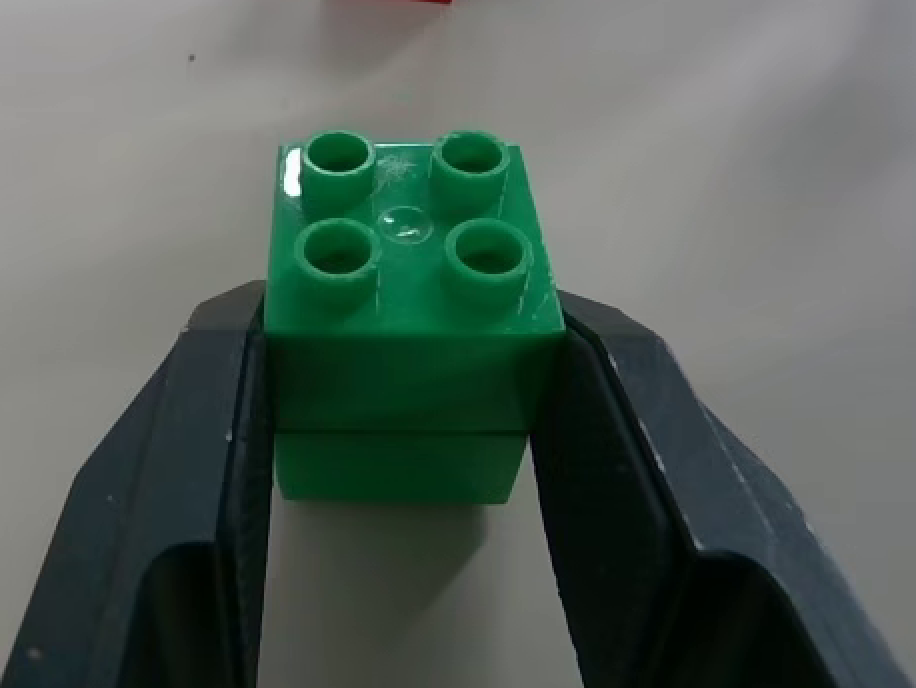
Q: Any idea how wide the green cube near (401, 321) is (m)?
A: 0.031 m.
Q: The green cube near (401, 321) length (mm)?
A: 46 mm.
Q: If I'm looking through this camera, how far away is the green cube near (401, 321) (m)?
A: 0.081 m.
